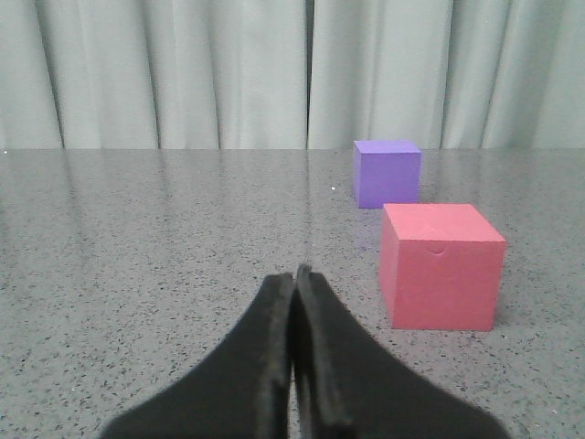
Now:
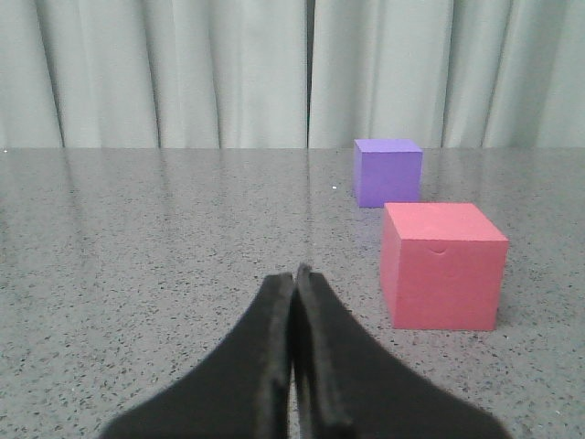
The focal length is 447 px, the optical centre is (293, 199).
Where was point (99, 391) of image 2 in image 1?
[99, 391]
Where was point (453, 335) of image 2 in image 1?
[451, 335]
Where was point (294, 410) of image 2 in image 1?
[293, 409]
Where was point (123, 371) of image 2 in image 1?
[123, 371]
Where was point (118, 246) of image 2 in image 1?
[118, 247]
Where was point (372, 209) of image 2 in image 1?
[371, 210]
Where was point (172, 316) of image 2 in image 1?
[172, 317]
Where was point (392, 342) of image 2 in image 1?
[391, 342]
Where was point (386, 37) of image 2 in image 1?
[385, 38]
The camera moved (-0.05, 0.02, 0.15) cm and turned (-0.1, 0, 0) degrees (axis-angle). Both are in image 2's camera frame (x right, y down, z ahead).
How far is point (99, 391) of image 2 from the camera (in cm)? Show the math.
Same point in image 1: (99, 391)
Lens distortion: small
With the camera's turn undone = (99, 391) rotated by (0.1, 0, 0) degrees = (99, 390)
Shift in y = 390 - 391 = -1 px, too small to triangulate
Depth ≈ 23.0 cm
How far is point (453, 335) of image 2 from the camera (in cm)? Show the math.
Same point in image 1: (451, 335)
Lens distortion: small
With the camera's turn undone = (451, 335) rotated by (0.1, 0, 0) degrees = (451, 334)
Shift in x = 451 - 453 = -2 px, too small to triangulate
Depth ≈ 26.8 cm
